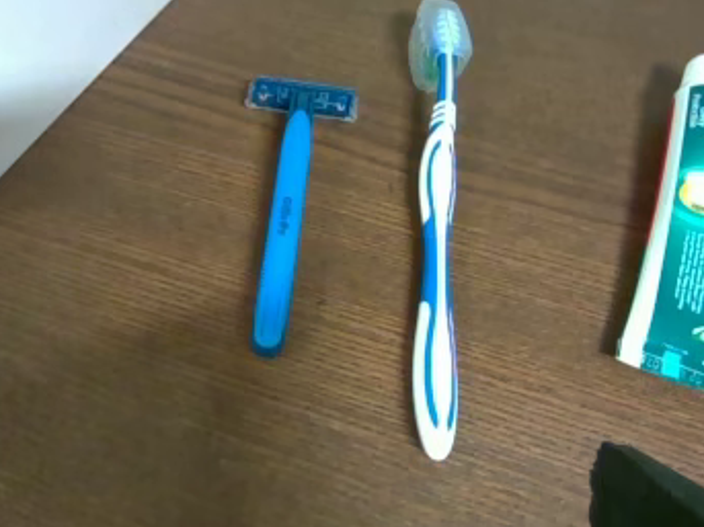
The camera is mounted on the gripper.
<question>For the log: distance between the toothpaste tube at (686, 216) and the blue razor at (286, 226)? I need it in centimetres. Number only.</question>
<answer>13.7</answer>
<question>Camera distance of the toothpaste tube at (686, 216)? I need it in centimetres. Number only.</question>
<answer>24.8</answer>
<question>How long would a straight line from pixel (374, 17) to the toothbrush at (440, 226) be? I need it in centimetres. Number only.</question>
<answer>12.3</answer>
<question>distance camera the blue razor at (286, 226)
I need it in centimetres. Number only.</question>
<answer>22.0</answer>
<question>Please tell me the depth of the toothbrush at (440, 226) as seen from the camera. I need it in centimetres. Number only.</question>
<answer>23.5</answer>
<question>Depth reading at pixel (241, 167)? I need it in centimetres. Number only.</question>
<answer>24.7</answer>
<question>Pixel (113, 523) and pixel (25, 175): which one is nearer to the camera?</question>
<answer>pixel (113, 523)</answer>
